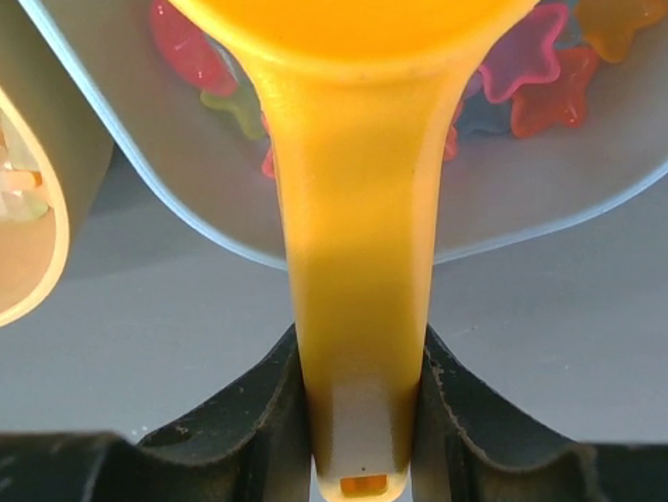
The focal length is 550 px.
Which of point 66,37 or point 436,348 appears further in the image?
point 436,348

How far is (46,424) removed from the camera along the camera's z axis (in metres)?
0.214

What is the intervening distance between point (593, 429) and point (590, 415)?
13 mm

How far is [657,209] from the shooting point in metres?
0.151

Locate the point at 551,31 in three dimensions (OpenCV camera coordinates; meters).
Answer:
(0.041, -0.042, 0.101)

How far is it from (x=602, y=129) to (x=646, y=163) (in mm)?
14

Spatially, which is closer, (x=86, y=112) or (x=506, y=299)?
(x=86, y=112)

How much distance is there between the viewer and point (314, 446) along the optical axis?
0.116 m

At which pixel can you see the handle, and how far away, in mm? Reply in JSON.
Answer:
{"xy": [350, 265], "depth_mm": 89}

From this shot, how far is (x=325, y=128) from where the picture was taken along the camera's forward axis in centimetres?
7.4

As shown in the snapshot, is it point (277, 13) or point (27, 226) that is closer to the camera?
point (277, 13)

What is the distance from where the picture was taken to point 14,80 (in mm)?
83

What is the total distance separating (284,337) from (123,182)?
59mm

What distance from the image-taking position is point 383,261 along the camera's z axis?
88mm

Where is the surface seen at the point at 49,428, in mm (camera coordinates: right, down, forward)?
(-108, 68, 216)

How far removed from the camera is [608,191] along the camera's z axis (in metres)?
0.097

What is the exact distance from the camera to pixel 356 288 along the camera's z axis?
91 mm

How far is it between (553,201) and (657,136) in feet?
0.069
